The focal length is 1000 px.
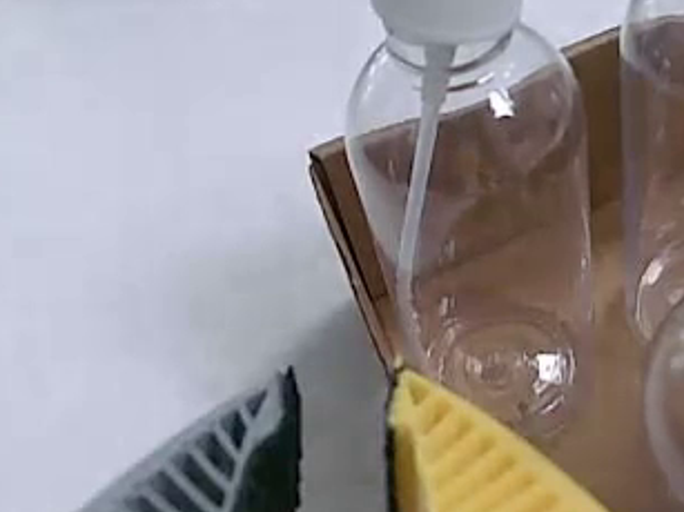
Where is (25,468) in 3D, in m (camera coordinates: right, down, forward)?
(-0.076, 0.051, 0.248)

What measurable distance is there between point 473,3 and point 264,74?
18.5cm

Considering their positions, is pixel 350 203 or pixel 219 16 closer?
pixel 350 203

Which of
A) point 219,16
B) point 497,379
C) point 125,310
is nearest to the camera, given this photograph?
point 497,379

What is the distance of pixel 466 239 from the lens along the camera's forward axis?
0.177 meters

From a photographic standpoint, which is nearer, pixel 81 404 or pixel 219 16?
pixel 81 404

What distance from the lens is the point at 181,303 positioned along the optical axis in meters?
0.269

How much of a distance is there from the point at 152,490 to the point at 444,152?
0.256 feet

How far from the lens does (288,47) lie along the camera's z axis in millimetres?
326

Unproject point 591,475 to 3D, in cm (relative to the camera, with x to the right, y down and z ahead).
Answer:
(5.4, 4.7, 21.8)

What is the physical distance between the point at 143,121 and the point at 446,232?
0.170 meters

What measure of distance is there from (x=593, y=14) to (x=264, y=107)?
0.105m

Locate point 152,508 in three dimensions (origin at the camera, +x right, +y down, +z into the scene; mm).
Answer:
(-19, 26, 104)

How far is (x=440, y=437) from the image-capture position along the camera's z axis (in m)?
0.095

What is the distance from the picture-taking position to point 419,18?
0.476 ft

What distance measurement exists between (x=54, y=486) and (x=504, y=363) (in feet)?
0.367

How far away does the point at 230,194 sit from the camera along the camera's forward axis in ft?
0.952

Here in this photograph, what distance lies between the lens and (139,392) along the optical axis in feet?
0.833

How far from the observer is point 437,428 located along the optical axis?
0.315ft

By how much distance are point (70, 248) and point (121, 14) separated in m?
0.107

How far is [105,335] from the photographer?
26.8cm

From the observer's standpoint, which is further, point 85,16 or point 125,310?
point 85,16

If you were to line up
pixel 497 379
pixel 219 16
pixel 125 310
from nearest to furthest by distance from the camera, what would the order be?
pixel 497 379, pixel 125 310, pixel 219 16
